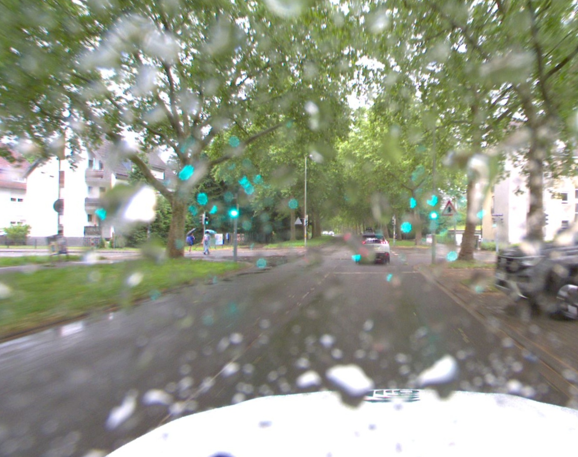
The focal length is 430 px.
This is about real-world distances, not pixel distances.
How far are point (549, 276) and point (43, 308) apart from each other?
9.33m

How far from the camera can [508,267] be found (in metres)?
7.38

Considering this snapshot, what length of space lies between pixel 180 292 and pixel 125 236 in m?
35.4

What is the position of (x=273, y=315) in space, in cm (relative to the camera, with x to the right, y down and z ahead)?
(-21, 161, 830)

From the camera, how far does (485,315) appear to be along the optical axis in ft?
23.6

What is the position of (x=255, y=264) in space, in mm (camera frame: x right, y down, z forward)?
(-1392, 1757, 21987)

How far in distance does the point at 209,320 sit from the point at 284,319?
4.34 ft

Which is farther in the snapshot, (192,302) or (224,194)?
(224,194)

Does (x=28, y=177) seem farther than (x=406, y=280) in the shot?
Yes

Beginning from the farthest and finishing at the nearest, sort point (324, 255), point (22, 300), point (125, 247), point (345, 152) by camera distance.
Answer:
point (125, 247) > point (345, 152) > point (324, 255) > point (22, 300)

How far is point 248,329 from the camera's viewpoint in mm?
7241

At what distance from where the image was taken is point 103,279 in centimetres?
1414

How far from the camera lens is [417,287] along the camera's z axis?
1131cm

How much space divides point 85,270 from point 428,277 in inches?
466

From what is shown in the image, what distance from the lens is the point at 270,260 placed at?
2486cm

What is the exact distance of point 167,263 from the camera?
2009 centimetres

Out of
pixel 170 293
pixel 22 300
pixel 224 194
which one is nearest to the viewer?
pixel 22 300

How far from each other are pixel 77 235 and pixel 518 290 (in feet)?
158

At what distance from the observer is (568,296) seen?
6.41 meters

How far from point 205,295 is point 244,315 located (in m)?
3.17

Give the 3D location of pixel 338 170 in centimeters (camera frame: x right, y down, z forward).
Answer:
(674, -737, 5543)

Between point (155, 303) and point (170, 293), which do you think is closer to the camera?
point (155, 303)

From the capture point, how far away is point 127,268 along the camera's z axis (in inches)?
677
